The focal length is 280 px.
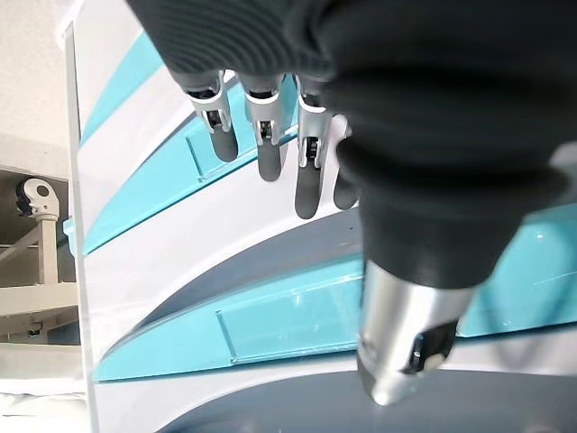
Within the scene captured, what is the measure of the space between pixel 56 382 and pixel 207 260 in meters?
0.958

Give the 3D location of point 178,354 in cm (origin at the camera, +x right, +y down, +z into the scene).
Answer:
(-7.8, 8.6, 20.8)

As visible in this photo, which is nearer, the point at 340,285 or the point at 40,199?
the point at 340,285

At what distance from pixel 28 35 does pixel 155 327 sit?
2.411ft

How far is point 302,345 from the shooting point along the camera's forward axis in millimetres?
160

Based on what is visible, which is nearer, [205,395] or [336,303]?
[336,303]

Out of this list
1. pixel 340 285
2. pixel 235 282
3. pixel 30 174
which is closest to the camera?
pixel 340 285

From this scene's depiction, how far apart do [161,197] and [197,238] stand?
52 mm

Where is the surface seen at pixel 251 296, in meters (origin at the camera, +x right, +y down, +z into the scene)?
(-0.019, 0.036, 0.169)

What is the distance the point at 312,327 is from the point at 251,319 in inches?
1.55

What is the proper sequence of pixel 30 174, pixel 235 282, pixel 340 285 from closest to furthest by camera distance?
pixel 340 285, pixel 235 282, pixel 30 174

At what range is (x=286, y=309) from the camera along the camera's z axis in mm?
160

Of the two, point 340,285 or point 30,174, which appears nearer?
point 340,285

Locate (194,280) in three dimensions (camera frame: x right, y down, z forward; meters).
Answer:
(-0.073, 0.034, 0.226)

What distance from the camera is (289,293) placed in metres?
0.157

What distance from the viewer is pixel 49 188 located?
102.3 cm

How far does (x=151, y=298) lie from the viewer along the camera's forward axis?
0.830ft

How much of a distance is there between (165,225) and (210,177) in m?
0.066

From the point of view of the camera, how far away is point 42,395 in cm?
84.2

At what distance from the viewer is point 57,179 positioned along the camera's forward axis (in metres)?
1.028

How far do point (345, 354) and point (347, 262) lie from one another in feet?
0.174

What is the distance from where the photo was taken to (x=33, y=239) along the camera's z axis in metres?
1.077

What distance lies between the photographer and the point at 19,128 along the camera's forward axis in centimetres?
78.6
